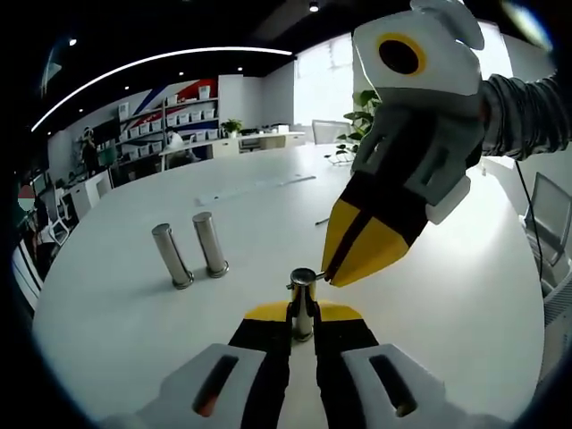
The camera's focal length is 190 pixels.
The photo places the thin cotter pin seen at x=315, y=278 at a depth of 9.8 centimeters.
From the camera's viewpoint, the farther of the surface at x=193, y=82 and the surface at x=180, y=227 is the surface at x=193, y=82.
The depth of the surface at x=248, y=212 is 30.7 centimeters.
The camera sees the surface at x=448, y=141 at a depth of 7.3 centimeters.
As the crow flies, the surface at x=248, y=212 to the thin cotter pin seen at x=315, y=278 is 23.3 centimeters.
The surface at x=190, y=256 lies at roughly 20.2 centimeters from the camera.
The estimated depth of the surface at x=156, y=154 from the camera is 356.9 centimeters.
